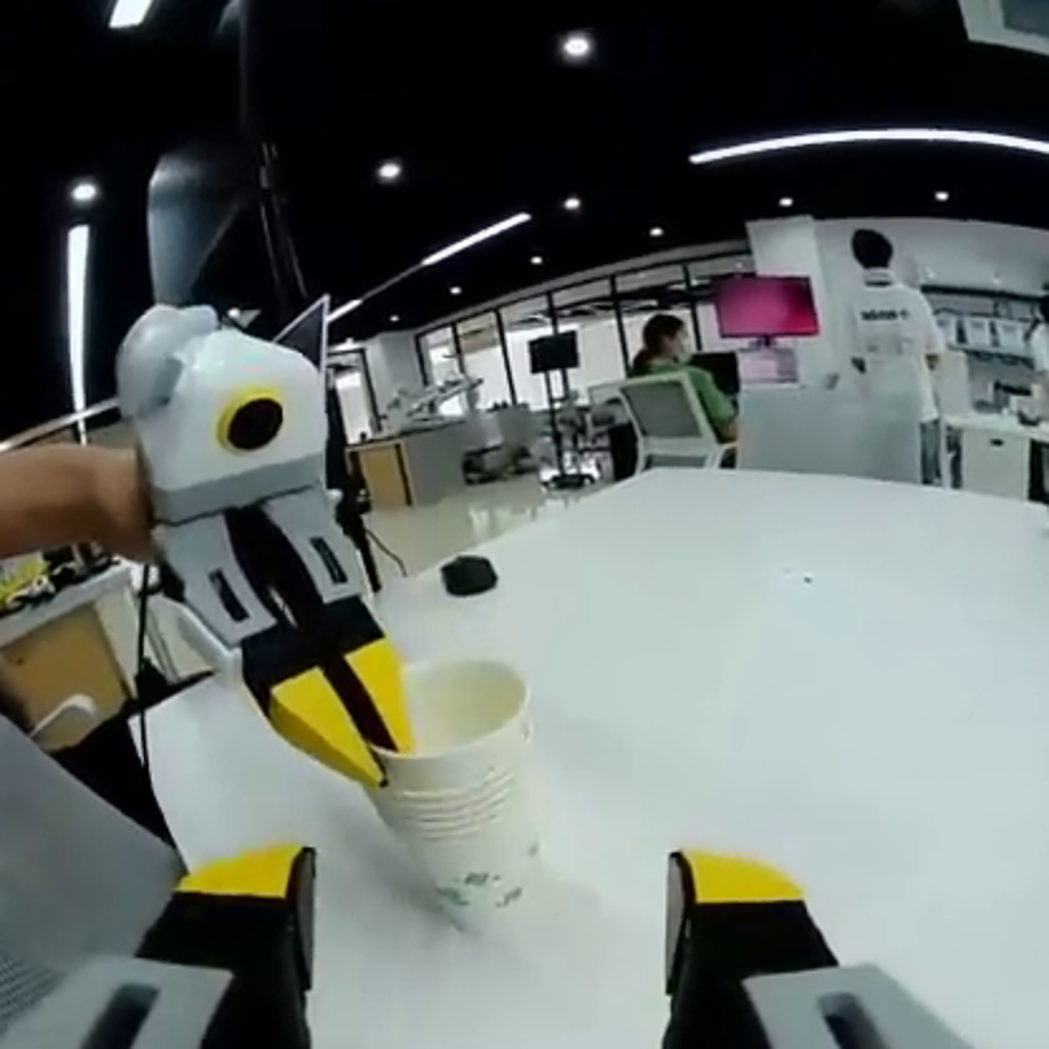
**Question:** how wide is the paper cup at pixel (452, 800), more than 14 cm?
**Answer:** no

